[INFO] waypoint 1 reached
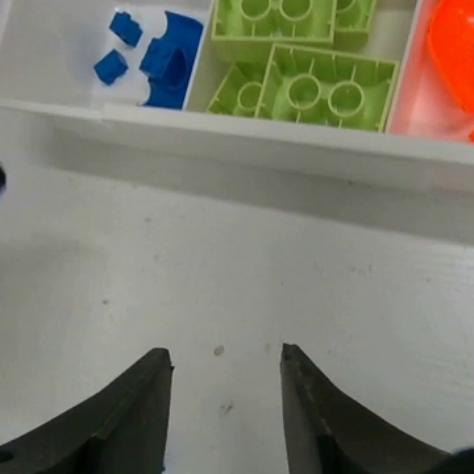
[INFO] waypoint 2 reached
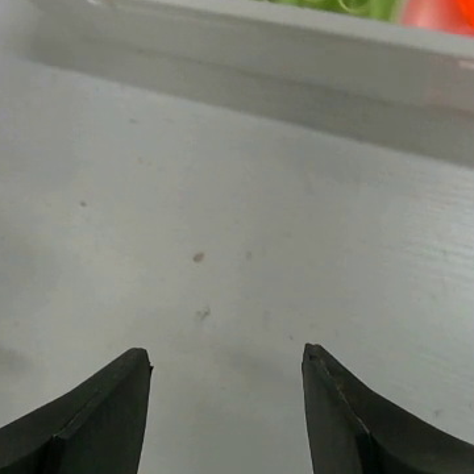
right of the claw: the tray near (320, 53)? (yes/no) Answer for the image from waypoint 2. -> yes
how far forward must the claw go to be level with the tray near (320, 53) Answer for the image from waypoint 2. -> 108 mm
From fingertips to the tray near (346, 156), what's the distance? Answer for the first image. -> 83 mm
